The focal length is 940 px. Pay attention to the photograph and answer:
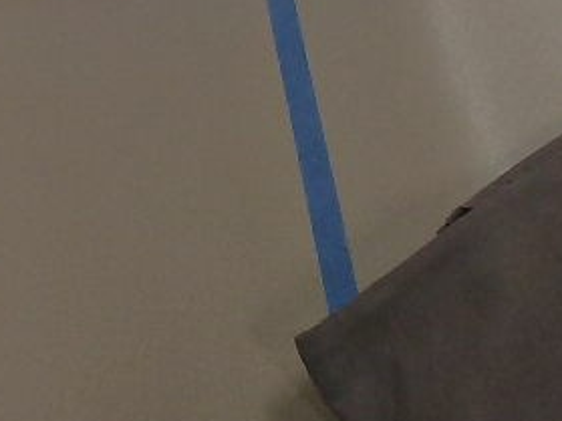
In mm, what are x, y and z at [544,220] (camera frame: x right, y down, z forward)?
(83, 3, 290)

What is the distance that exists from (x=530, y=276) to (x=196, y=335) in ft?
0.34

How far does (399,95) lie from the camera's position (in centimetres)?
31.9

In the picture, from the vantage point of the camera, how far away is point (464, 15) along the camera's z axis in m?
0.33

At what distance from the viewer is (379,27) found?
13.14 inches

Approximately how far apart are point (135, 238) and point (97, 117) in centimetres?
5.0

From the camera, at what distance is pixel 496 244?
0.943ft

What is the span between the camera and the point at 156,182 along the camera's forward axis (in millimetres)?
317

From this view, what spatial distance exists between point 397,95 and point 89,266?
0.376 ft

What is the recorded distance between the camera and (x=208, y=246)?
11.96 inches

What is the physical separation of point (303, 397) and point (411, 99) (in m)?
0.11

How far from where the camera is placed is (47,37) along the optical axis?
0.35 meters

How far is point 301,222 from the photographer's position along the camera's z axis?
11.93 inches

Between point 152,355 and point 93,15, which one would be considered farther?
point 93,15

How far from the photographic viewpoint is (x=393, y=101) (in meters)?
0.32

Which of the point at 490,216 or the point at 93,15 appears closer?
the point at 490,216

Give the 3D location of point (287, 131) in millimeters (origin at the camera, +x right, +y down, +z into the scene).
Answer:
(2, -27, 319)

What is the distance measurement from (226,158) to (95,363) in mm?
77

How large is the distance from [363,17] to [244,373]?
0.14 meters

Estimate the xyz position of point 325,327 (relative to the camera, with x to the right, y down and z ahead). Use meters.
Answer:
(0.013, 0.035, 0.281)
